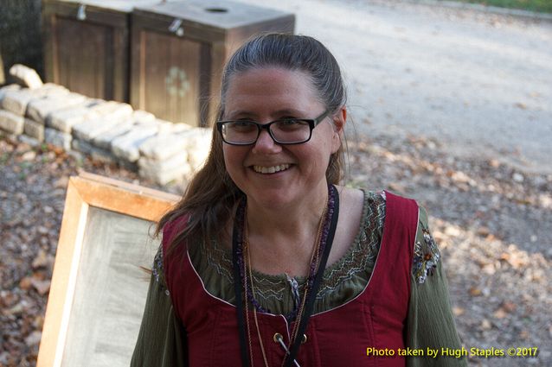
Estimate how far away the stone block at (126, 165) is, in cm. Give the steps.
Edges: (117, 162), (138, 167)
Physical span ≈ 17.5 cm
Span in the image = √((138 - 117)² + (167 - 162)²) = 22 px
Focal length ≈ 690 px
Depth = focal length × physical span / span in the image = 690 × 17.5 / 22 = 548.9 cm
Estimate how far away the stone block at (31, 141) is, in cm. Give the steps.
Edges: (17, 136), (41, 145)
Physical span ≈ 21.6 cm
Span in the image = √((41 - 17)² + (145 - 136)²) = 26 px
Depth = focal length × physical span / span in the image = 690 × 21.6 / 26 = 573.2 cm
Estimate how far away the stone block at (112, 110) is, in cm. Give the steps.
Edges: (92, 109), (132, 108)
Physical span ≈ 36.0 cm
Span in the image = √((132 - 92)² + (109 - 108)²) = 40 px
Depth = focal length × physical span / span in the image = 690 × 36.0 / 40 = 621.0 cm
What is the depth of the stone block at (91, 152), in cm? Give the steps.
Edges: (71, 142), (115, 162)
Physical span ≈ 40.0 cm
Span in the image = √((115 - 71)² + (162 - 142)²) = 48 px
Depth = focal length × physical span / span in the image = 690 × 40.0 / 48 = 575.0 cm
